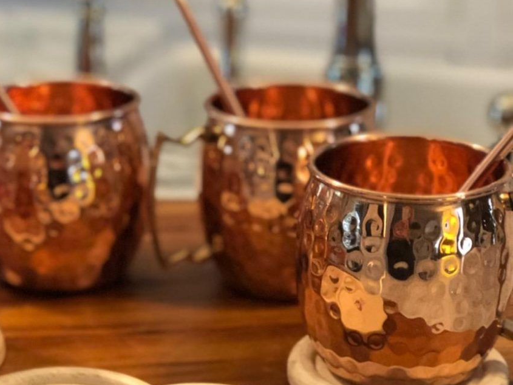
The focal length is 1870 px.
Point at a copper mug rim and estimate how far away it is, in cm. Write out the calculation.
Location: (294, 122)
Edge pixels: (204, 109), (375, 105)
Size in pixels = sqrt((375 - 204)**2 + (109 - 105)**2) = 171 px
Actual size ~ 8.2 cm
Depth = focal length * actual size / size in pixels = 1870 * 8.2 / 171 = 89.7 cm
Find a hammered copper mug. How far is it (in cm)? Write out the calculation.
Location: (260, 178)
Edge pixels: (220, 269), (307, 84)
Size in pixels = sqrt((307 - 220)**2 + (269 - 84)**2) = 204 px
Actual size ~ 9.9 cm
Depth = focal length * actual size / size in pixels = 1870 * 9.9 / 204 = 90.8 cm
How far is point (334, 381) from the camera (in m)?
0.817
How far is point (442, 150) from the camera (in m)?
0.861
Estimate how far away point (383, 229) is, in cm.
77.9
